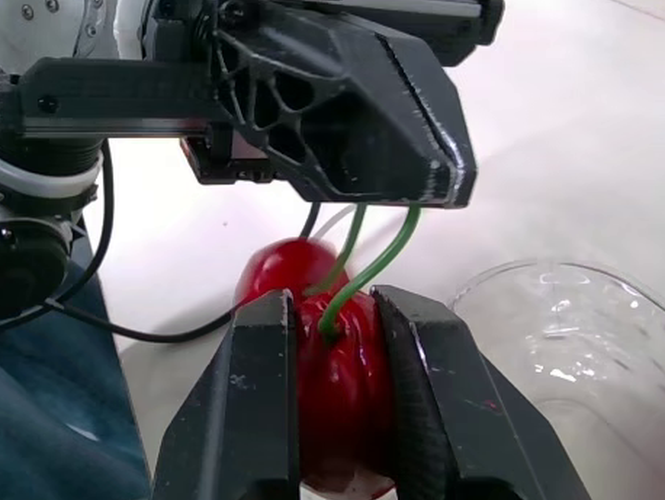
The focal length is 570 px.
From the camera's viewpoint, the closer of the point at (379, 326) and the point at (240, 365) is the point at (240, 365).
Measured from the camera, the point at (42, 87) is 11.6 cm away.
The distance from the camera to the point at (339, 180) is 9.1 cm.
